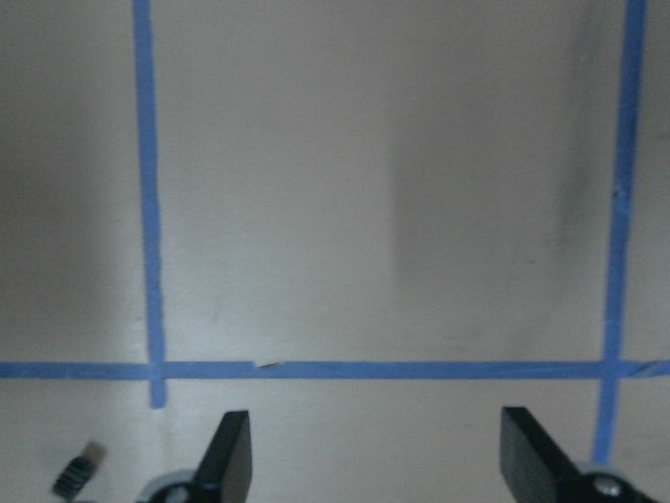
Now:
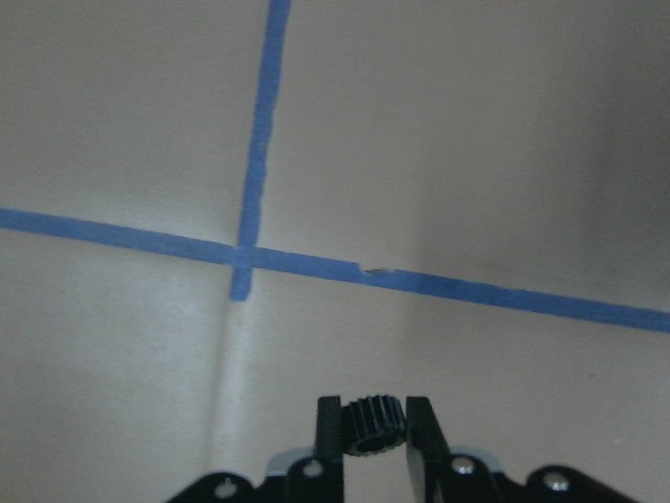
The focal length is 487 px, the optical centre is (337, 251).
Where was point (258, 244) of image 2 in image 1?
[166, 359]
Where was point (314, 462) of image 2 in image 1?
on the gripper
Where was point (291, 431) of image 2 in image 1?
out of view
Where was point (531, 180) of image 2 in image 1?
[383, 269]
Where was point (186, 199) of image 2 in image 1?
[100, 332]
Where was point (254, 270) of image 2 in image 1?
[167, 381]
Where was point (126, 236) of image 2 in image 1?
[58, 369]
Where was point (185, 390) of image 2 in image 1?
[132, 485]
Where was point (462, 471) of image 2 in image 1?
on the gripper
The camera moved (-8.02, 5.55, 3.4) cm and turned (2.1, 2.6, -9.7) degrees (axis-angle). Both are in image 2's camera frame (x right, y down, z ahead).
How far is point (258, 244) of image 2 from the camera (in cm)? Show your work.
Match in image 1: (166, 359)
Lens distortion: small
With the camera's turn undone = (166, 359) rotated by (-2.1, -2.6, 9.7) degrees = (122, 347)
Parallax in x = 122 - 258 = -136 px
Pixels from centre = 122 - 337 = -215 px
Depth = (focal length × move right - pixels from centre × move ahead) / parallax = (487 × (-8.02) - (-215) × 3.4) / (-136) = (-3905.74 - (-731)) / (-136) = -3174.74 / (-136) = 23.3 cm
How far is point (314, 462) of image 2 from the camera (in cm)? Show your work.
Match in image 1: it moves with the camera, so can't triangulate
Depth ≈ 11.5 cm
